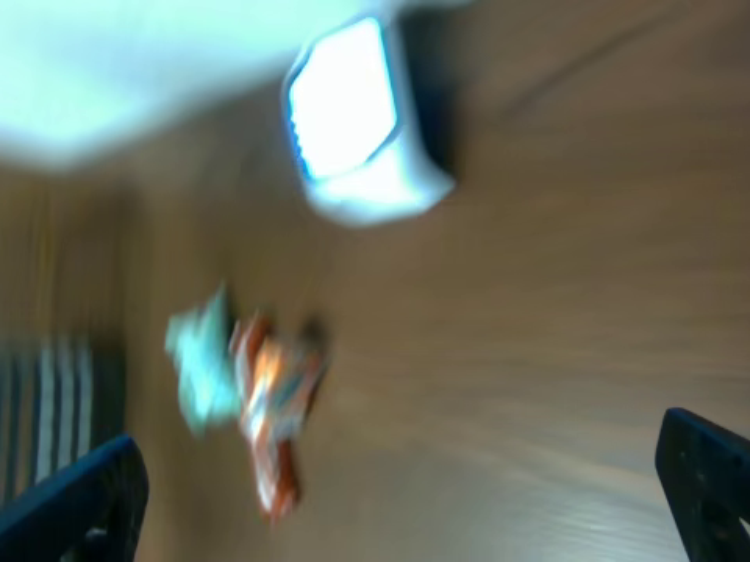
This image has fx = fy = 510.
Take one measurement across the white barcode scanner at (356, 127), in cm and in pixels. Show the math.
True span: about 9.7 cm
Opposite edges: (294, 150), (413, 107)
Span in the image = sqrt((413 - 294)^2 + (150 - 107)^2) = 127 px
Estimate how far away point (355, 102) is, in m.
0.345
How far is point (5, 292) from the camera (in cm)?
89.2
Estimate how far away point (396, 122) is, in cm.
34.3
